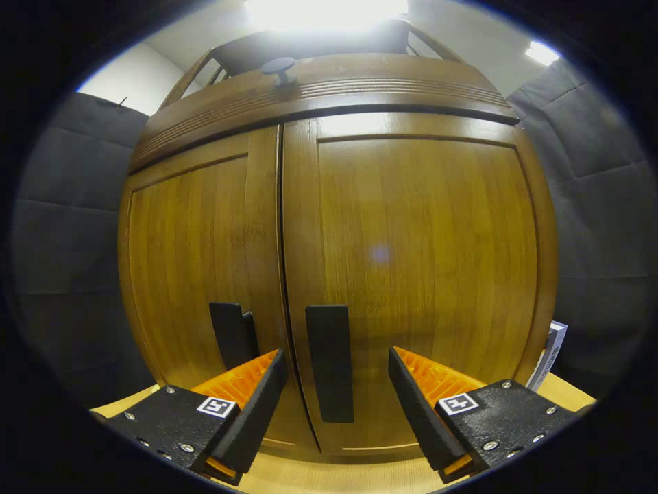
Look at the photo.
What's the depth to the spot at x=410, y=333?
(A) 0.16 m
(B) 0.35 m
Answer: A
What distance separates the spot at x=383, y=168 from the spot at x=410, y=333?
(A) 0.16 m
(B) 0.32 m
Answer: A
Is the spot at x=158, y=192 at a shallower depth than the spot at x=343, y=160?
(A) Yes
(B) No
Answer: B
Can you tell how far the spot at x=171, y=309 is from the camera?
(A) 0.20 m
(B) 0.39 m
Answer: A
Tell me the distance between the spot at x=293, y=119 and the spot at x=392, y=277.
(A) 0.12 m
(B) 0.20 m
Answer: B
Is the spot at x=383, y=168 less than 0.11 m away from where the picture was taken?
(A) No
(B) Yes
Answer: A
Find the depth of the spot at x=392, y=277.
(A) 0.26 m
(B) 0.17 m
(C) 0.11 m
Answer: B
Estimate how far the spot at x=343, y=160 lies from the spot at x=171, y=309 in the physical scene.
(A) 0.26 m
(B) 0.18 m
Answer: A
